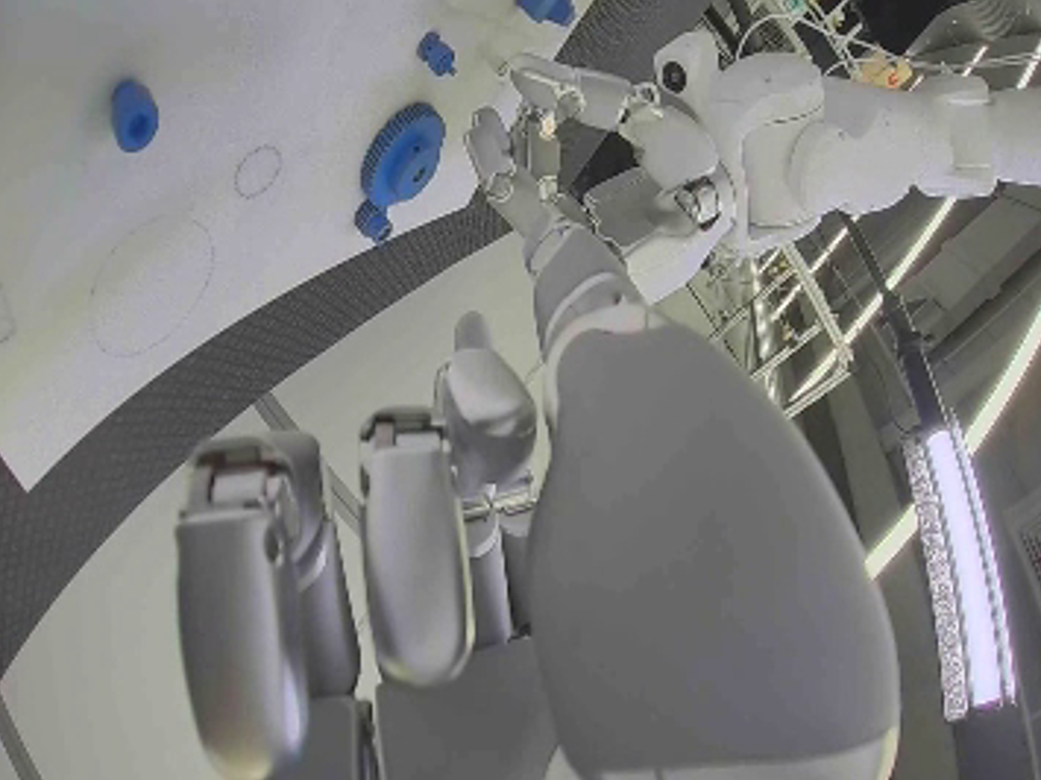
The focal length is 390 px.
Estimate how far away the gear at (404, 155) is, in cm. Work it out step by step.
Real size ≈ 6.0 cm
Opposite edges: (373, 203), (435, 110)
Size in the image = √((435 − 373)² + (203 − 110)²) = 112 px
Distance from the camera = focal length × real size ÷ size in the image = 390 × 6.0 ÷ 112 = 20.9 cm
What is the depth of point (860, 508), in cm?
194.5
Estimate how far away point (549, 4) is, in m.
0.19
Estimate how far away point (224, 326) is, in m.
0.17
